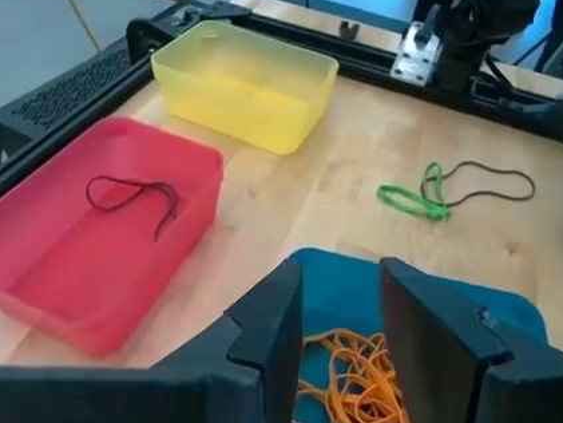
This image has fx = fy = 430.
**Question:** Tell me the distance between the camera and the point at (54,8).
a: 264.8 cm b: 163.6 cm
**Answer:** a

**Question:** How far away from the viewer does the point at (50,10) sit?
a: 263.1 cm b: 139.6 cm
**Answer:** a

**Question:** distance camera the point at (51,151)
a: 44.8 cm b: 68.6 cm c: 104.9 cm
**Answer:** a

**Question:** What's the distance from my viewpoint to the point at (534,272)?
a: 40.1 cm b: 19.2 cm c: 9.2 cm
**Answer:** a

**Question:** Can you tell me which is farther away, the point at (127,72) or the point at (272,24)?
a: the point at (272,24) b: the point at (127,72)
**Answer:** a

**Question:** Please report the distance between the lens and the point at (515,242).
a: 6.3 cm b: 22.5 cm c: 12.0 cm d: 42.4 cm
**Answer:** d

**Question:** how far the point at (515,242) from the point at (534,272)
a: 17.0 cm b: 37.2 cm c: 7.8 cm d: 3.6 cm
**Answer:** d

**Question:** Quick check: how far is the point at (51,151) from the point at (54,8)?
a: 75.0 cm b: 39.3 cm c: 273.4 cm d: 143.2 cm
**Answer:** c

